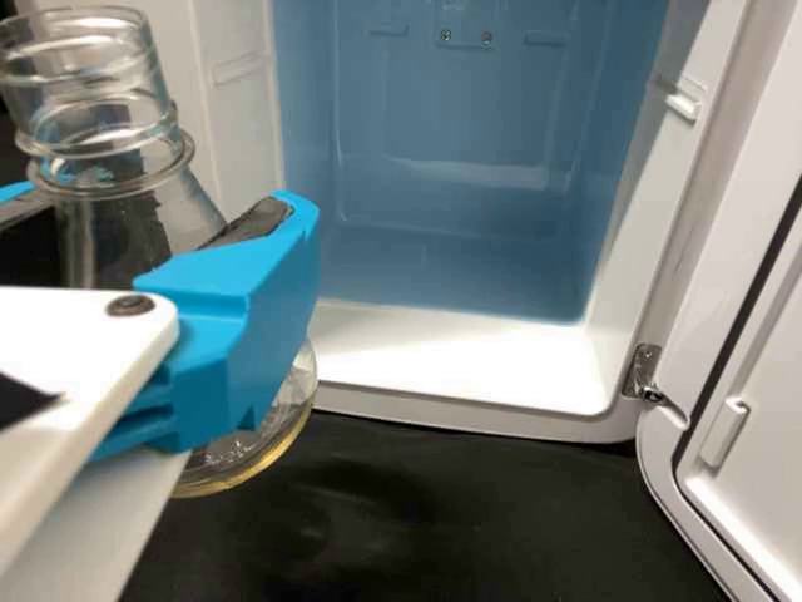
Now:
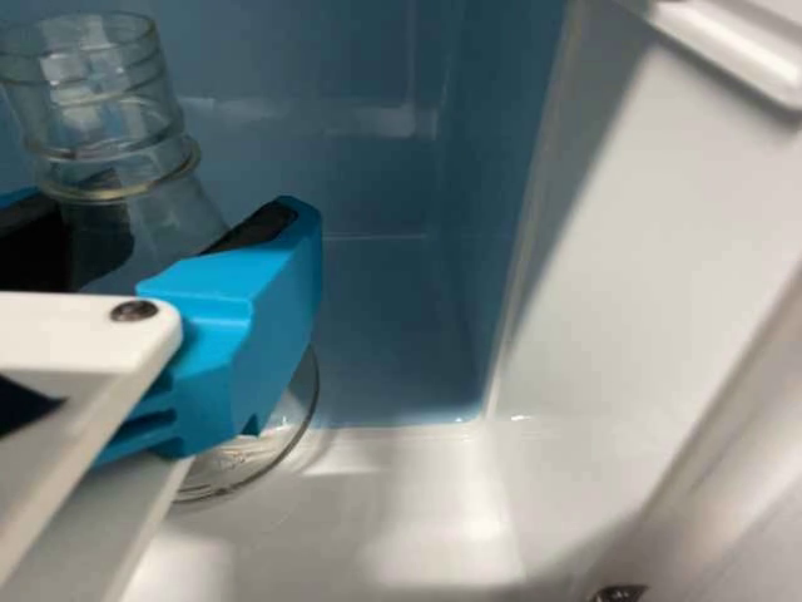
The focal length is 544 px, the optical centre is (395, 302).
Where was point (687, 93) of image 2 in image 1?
[674, 122]
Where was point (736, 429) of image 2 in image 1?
[685, 234]
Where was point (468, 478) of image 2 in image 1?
[571, 348]
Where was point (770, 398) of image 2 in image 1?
[694, 218]
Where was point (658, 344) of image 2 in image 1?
[662, 212]
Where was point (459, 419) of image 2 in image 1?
[568, 324]
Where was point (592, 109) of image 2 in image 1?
[648, 136]
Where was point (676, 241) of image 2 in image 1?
[669, 172]
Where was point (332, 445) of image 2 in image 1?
[494, 324]
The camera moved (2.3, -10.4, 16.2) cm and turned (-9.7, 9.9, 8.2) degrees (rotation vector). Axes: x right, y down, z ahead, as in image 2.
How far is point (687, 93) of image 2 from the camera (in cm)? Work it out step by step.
In image 1: (674, 122)
Lens distortion: small
Corrected for the turn = (674, 122) rotated by (9.7, -9.9, -8.2) degrees = (546, -3)
Parallax in x = 546 − 687 = -141 px
Pixels from centre = 546 − 395 = 151 px
Depth = (focal length × move right − pixels from centre × move ahead) / parallax = (544 × 2.3 − 151 × 16.2) / (-141) = (1251.2 − 2446.2) / (-141) = -1195 / (-141) = 8.5 cm
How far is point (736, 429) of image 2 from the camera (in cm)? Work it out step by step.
In image 1: (685, 234)
Lens distortion: small
Corrected for the turn = (685, 234) rotated by (9.7, -9.9, -8.2) degrees = (564, 113)
Parallax in y = 113 − 429 = -316 px
Pixels from centre = 113 − 302 = -189 px
Depth = (focal length × move down − pixels from centre × move ahead) / parallax = (544 × (-10.4) − (-189) × 16.2) / (-316) = (-5657.6 − (-3061.8)) / (-316) = -2595.8 / (-316) = 8.2 cm
